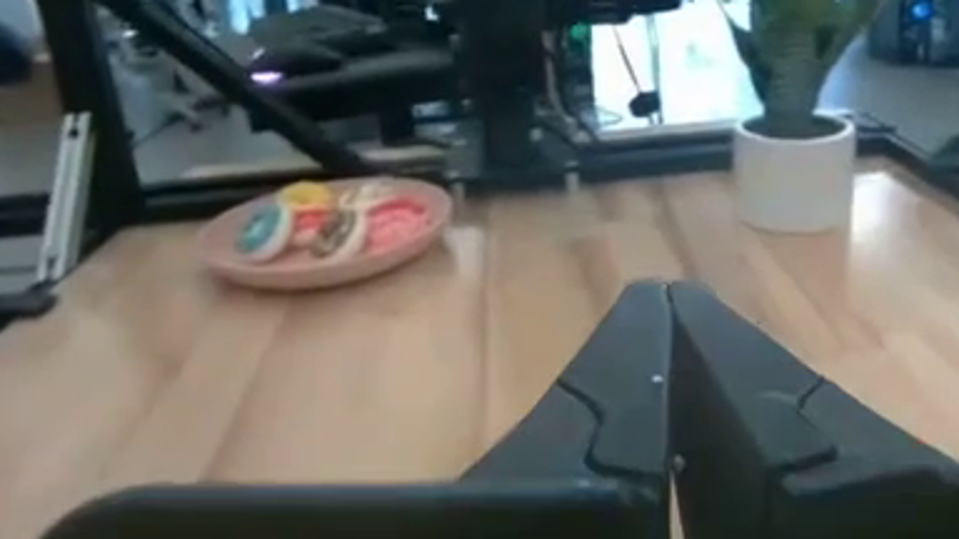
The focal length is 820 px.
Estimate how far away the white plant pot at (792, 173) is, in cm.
62.9
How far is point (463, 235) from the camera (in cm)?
67.0
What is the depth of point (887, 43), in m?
4.931
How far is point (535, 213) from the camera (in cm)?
71.0
